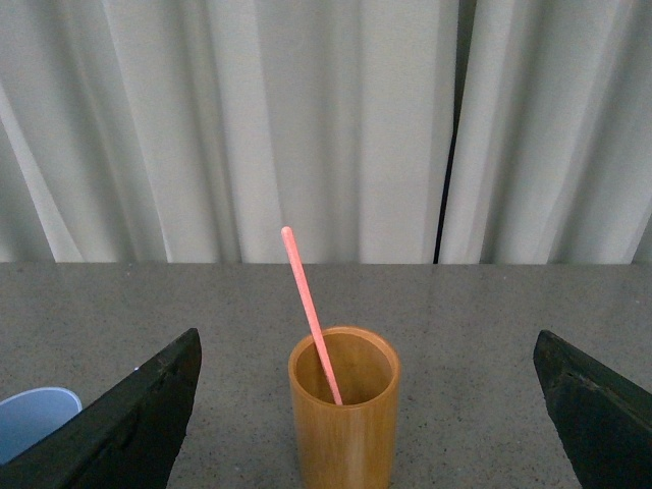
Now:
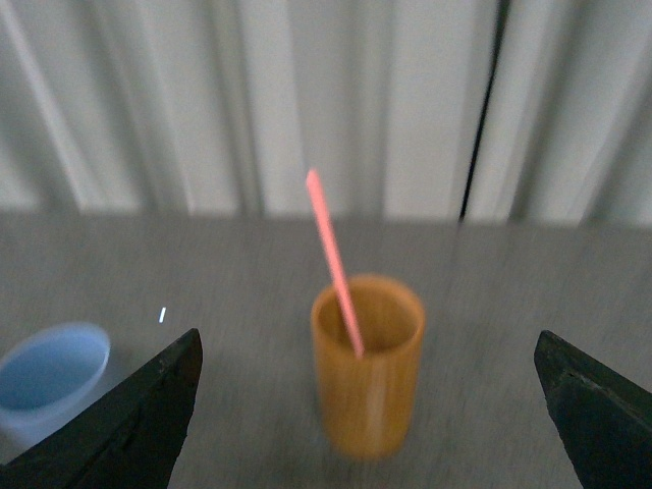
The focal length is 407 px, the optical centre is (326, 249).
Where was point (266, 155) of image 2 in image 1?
[243, 206]
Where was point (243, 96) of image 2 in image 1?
[221, 150]
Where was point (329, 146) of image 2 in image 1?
[305, 196]
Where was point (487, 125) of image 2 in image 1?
[453, 174]
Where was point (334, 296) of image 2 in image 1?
[312, 346]
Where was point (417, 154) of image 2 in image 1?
[389, 202]
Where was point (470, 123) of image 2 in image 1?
[437, 173]
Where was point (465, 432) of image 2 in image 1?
[447, 480]
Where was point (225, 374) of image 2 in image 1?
[202, 430]
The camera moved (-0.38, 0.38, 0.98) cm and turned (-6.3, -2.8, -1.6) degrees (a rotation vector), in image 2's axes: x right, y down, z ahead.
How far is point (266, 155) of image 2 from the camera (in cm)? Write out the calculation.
Match in image 1: (243, 206)
Lens distortion: small
With the camera's turn undone = (243, 206) rotated by (6.3, 2.8, 1.6) degrees = (264, 159)
Disparity in y = 159 - 155 = 4 px, too small to triangulate
Depth by eye ≈ 61.6 cm
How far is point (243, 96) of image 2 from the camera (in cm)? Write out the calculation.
Match in image 1: (221, 150)
Lens distortion: small
With the camera's turn undone = (221, 150) rotated by (6.3, 2.8, 1.6) degrees = (242, 100)
Disparity in y = 100 - 96 = 4 px, too small to triangulate
Depth by eye ≈ 58.8 cm
